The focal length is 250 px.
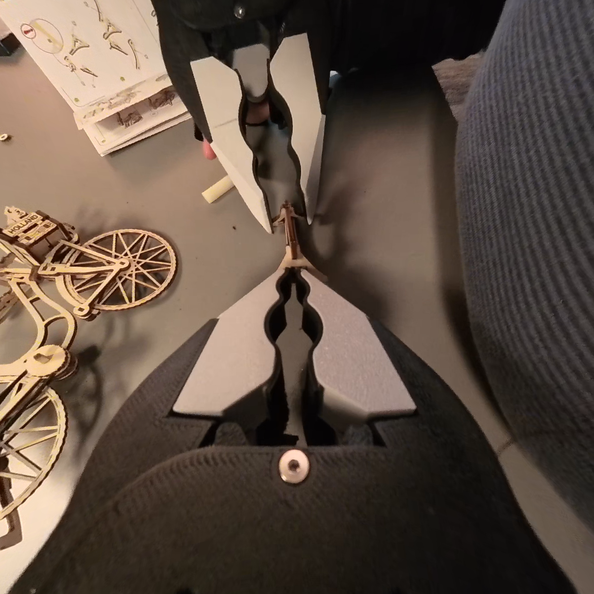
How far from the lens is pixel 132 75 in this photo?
10.51 inches

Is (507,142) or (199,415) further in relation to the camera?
(507,142)

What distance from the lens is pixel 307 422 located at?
5.39 inches

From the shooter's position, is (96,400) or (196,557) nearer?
(196,557)

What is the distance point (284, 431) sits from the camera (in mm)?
136

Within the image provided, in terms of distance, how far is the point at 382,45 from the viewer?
220mm

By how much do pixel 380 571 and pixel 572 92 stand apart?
0.449 feet

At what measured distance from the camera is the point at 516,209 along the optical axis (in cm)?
9.6

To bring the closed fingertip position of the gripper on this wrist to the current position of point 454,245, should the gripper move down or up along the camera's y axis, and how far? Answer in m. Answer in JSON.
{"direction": "up", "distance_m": 0.020}

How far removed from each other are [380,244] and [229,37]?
15.2cm

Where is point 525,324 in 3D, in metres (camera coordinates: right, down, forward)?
(0.082, 0.010, 0.089)

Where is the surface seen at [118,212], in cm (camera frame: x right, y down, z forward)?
(-14.8, -7.0, 20.6)

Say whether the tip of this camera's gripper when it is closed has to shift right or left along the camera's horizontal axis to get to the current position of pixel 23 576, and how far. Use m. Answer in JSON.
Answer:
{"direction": "left", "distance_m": 0.045}

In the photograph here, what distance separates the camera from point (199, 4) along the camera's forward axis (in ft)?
0.426

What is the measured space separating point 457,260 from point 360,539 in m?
0.172

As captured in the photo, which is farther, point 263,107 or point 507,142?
point 263,107

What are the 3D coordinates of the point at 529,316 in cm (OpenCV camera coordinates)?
(8.2, 0.7, 8.8)

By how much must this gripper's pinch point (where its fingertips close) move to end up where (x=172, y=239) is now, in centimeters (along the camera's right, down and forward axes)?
(-9.6, -2.9, 3.9)

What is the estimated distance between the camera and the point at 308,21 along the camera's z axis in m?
0.138

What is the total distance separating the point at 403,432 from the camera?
0.197ft

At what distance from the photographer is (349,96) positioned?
0.242 metres

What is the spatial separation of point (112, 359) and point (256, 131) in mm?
222

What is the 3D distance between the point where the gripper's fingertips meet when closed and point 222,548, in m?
0.126

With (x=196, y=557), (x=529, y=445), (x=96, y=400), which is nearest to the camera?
(x=196, y=557)

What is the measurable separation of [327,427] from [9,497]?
15.3cm

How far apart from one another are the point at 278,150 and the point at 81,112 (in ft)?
0.640

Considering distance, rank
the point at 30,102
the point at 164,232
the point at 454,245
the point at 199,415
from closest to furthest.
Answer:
the point at 199,415, the point at 454,245, the point at 164,232, the point at 30,102
